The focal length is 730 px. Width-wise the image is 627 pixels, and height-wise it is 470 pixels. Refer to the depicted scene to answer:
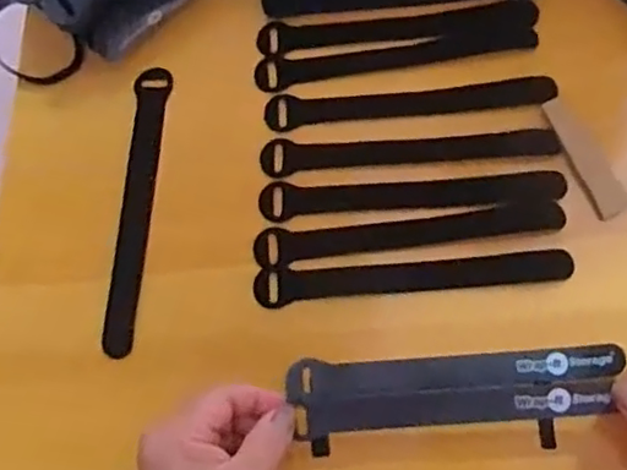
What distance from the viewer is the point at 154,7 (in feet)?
1.675

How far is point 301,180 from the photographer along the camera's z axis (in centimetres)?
48.8

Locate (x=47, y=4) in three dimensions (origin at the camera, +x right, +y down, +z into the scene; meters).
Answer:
(-0.169, -0.149, 0.489)

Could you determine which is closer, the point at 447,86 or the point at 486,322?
the point at 486,322

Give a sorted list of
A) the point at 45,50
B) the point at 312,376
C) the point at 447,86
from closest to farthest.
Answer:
the point at 312,376
the point at 447,86
the point at 45,50

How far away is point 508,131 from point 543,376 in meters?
0.162

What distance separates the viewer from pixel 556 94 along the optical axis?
473 mm

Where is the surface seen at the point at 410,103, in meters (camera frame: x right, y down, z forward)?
(0.068, -0.092, 0.499)

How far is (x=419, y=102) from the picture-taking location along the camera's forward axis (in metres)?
0.499

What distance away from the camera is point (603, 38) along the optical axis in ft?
1.581

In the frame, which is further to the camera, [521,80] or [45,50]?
[45,50]

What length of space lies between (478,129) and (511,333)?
13.9cm

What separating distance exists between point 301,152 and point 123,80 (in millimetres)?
132

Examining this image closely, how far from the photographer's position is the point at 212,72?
20.39 inches

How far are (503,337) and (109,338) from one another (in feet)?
0.791

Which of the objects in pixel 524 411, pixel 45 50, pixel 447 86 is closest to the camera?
pixel 524 411

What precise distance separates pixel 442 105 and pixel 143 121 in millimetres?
204

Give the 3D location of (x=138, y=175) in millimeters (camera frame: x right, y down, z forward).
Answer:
(-114, -41, 506)

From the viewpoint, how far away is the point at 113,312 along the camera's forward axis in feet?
1.574

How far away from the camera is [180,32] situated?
0.518 meters

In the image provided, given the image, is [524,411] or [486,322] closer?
[524,411]

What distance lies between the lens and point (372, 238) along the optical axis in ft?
1.560

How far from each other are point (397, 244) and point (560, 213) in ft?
0.351
